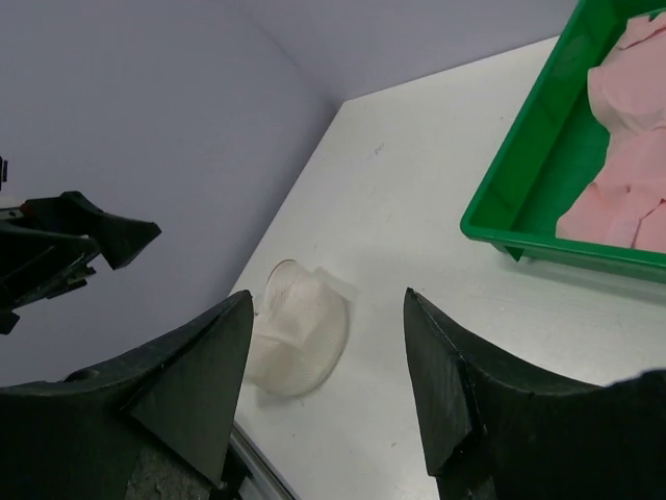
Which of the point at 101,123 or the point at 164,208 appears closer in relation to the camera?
the point at 101,123

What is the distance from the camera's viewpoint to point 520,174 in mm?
453

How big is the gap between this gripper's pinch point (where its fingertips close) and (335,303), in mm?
412

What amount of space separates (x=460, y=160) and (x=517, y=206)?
5.88 inches

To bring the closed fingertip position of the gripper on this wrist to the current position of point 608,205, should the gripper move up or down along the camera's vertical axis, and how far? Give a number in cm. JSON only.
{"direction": "up", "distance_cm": 5.6}

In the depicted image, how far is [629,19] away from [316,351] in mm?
560

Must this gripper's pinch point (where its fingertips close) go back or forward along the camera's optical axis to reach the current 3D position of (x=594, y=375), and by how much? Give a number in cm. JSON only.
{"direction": "forward", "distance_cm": 17.9}

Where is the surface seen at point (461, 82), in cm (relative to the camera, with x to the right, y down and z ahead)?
(20.1, -27.6, 68.0)

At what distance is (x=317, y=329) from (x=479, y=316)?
210mm

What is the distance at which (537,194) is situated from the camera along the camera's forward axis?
1.498 ft

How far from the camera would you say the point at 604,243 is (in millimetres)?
346

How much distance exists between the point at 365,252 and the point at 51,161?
0.578m

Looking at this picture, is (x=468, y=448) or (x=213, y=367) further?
(x=213, y=367)

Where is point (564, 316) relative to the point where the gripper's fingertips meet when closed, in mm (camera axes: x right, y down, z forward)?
(208, 43, 220)

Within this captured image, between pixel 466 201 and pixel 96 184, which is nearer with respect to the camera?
pixel 466 201

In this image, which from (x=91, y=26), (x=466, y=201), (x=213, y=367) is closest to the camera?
(x=213, y=367)

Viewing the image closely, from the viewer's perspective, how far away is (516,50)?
24.40 inches

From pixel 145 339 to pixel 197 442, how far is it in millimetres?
835

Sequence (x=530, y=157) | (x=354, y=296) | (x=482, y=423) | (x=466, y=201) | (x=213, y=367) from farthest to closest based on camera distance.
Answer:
(x=354, y=296) → (x=466, y=201) → (x=530, y=157) → (x=213, y=367) → (x=482, y=423)

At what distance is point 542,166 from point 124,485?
1.642 ft

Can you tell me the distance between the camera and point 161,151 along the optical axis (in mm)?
816

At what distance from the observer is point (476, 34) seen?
649mm

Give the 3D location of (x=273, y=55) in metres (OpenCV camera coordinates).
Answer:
(-0.156, -0.440, 0.933)

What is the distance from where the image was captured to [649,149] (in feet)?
1.145

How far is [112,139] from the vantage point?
76.6 centimetres

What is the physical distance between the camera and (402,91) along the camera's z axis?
811 millimetres

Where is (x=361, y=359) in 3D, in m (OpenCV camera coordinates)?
(0.025, 0.141, 0.516)
